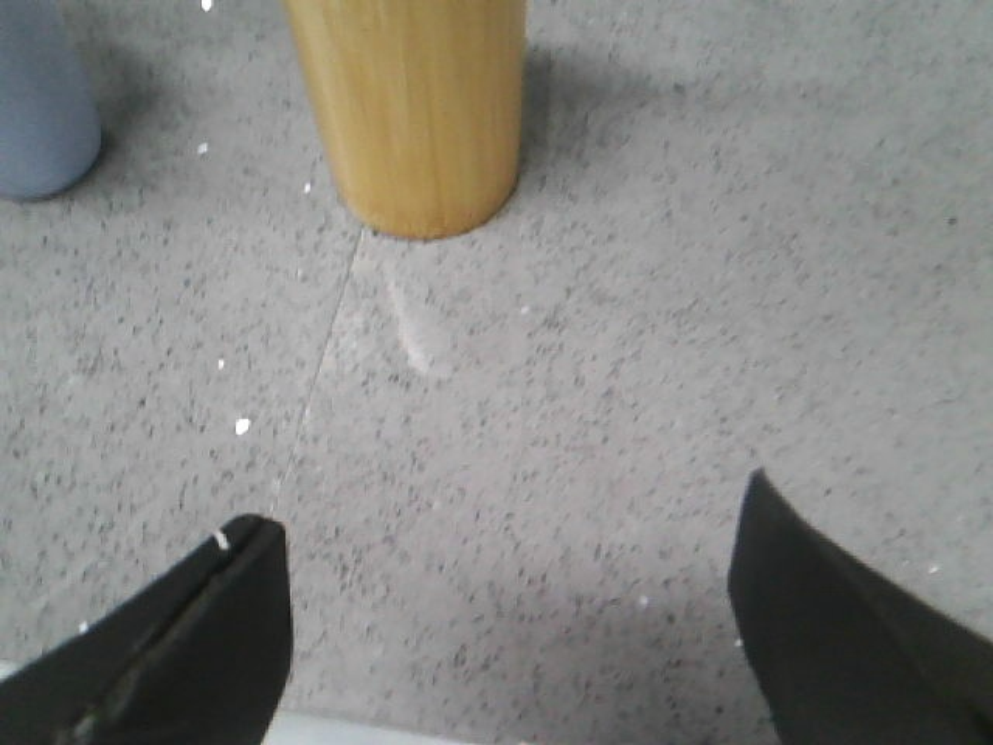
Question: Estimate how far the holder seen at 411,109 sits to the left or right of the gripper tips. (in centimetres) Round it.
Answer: 3 to the left

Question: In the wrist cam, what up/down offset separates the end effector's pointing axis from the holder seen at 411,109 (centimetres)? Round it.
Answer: 6 up

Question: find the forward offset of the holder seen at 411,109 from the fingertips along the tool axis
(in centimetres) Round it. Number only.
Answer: 17

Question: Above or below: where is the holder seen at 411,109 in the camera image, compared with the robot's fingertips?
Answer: above

